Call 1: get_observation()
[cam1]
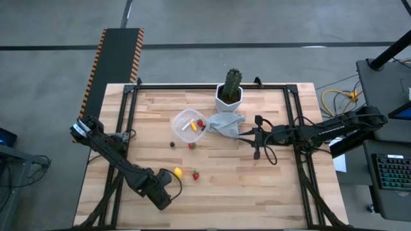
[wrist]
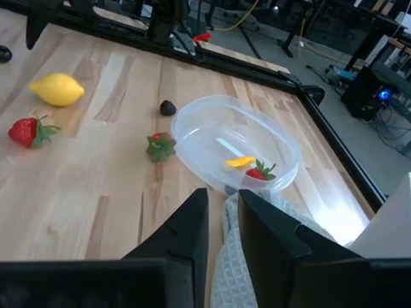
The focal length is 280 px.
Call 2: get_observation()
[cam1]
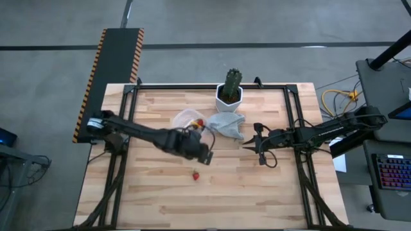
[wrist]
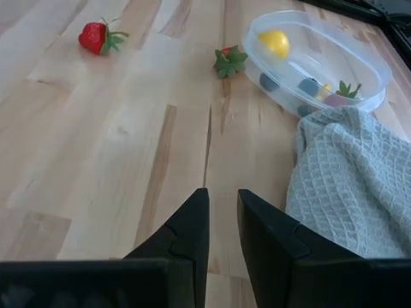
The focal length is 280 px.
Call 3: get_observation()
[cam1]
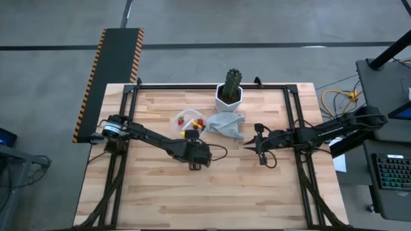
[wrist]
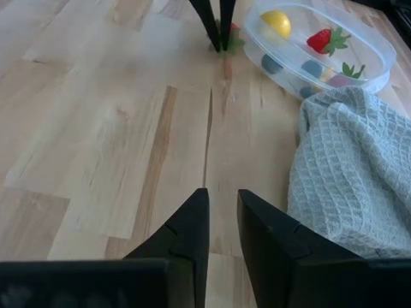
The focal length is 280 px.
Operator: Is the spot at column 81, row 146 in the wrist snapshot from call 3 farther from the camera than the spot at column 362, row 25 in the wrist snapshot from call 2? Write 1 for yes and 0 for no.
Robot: 0
